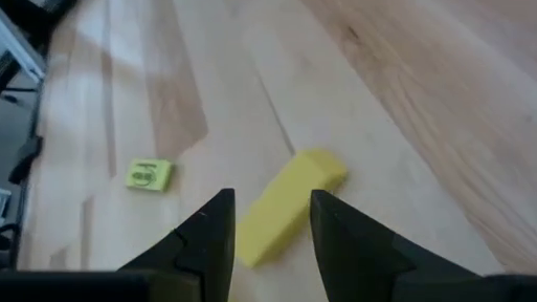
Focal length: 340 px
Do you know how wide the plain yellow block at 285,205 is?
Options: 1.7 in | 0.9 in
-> 0.9 in
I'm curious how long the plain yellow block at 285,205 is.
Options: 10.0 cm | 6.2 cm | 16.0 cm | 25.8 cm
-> 6.2 cm
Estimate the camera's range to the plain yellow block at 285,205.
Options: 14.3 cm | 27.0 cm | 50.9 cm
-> 14.3 cm
